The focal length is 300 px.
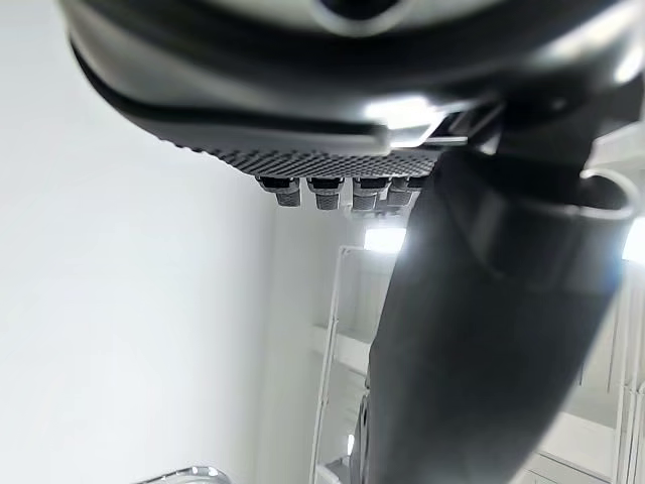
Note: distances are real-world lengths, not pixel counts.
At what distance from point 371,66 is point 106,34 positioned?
39 mm

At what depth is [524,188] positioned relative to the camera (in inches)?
1.86

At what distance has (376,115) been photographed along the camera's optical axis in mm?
50

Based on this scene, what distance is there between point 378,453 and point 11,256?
1.544 m

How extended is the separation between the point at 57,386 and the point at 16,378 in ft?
0.447

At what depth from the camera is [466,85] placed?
4.5 centimetres

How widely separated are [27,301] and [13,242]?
222mm

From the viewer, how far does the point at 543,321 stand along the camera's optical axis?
0.164ft

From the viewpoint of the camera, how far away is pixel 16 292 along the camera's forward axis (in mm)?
1072

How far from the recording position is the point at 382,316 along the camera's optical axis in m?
0.070

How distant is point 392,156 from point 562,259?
37 millimetres

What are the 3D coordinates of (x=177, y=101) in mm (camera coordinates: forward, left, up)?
(50, 27, 26)

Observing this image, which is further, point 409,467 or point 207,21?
point 409,467

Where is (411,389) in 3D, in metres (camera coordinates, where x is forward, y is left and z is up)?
(0.062, -0.015, -0.027)

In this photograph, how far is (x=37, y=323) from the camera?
1.112 meters

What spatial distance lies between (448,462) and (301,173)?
0.255 ft

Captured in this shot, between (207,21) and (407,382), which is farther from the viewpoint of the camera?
(407,382)

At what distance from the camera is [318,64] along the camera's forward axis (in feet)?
0.145

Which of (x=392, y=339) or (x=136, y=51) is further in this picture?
(x=392, y=339)

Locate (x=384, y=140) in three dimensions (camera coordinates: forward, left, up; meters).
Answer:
(0.056, -0.009, 0.022)

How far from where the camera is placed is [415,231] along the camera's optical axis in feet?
0.201
